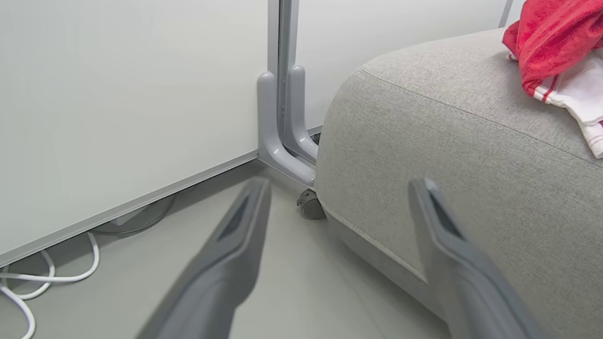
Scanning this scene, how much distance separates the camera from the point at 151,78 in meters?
0.563

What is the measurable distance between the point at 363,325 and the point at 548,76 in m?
0.411

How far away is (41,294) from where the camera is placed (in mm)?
577

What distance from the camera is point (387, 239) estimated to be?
0.481 meters

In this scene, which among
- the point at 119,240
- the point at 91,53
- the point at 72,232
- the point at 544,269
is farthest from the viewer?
the point at 119,240

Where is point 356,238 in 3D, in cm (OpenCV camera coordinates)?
(8.3, 10.3, 54.8)

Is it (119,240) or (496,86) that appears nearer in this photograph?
(496,86)

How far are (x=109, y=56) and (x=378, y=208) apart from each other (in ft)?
1.332

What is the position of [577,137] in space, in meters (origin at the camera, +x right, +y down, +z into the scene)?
(0.255, -0.030, 0.306)

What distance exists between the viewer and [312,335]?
523 mm

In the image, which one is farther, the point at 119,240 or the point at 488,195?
the point at 119,240

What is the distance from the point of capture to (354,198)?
0.506 m

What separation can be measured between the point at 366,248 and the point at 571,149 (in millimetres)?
309

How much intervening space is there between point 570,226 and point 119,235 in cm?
67.1

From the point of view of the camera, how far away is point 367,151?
1.508 feet

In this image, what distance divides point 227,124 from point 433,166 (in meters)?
0.424

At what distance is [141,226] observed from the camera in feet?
2.272

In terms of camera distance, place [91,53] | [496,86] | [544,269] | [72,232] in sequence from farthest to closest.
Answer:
[72,232]
[91,53]
[496,86]
[544,269]

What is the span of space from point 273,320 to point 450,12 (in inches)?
38.43

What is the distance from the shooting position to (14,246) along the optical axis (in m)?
0.540

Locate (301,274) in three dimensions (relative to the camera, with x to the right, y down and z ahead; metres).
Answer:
(0.002, 0.173, 0.614)

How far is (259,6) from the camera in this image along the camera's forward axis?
62.9 centimetres

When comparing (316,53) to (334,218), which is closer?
(334,218)
